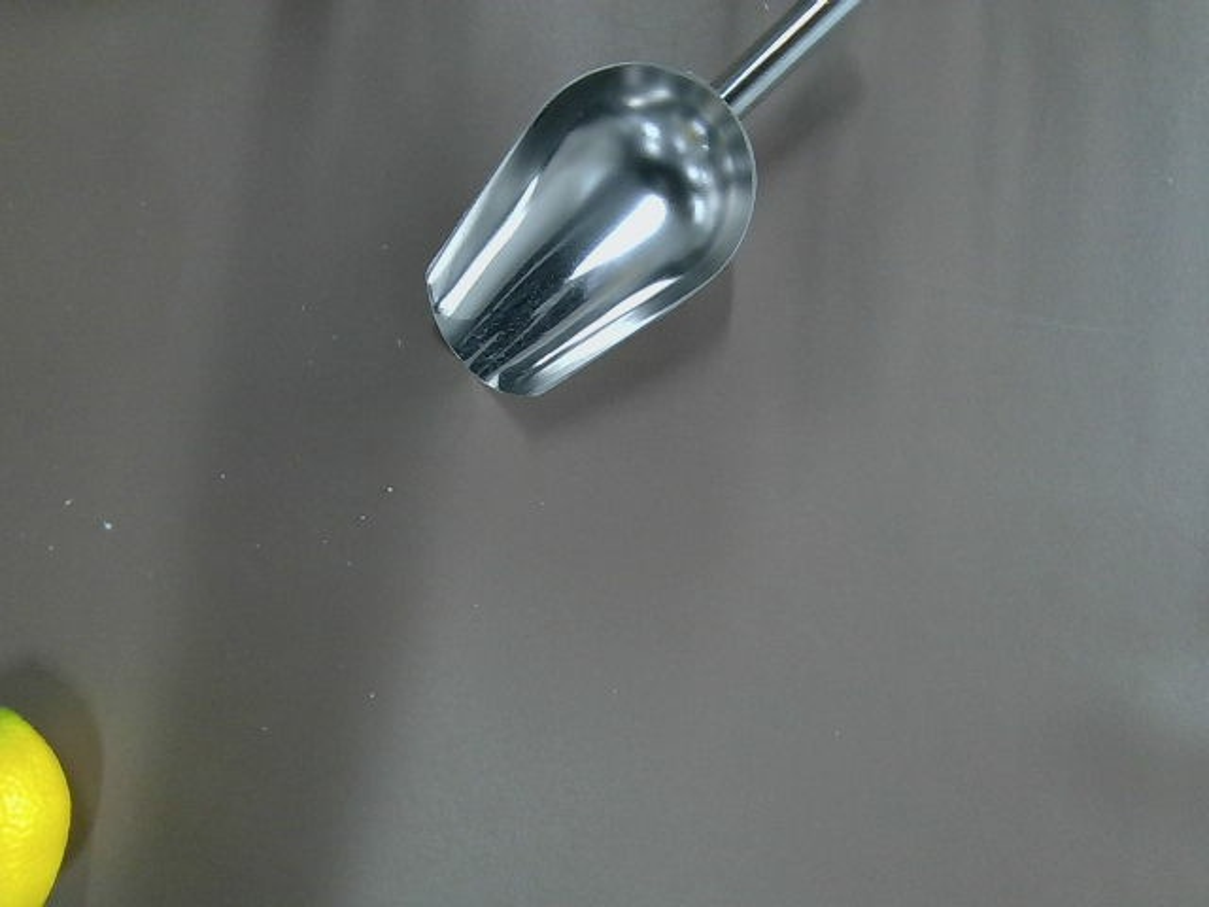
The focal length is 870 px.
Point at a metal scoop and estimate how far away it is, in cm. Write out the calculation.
Position in the image: (586, 237)
Opposite edges: (550, 102), (739, 243)
Apparent size = sqrt((739 - 550)**2 + (243 - 102)**2) = 236 px
Real size ~ 9.3 cm
Distance = focal length * real size / apparent size = 870 * 9.3 / 236 = 34.3 cm
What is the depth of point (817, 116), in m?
0.391
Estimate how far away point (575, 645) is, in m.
0.371
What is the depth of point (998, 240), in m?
0.391
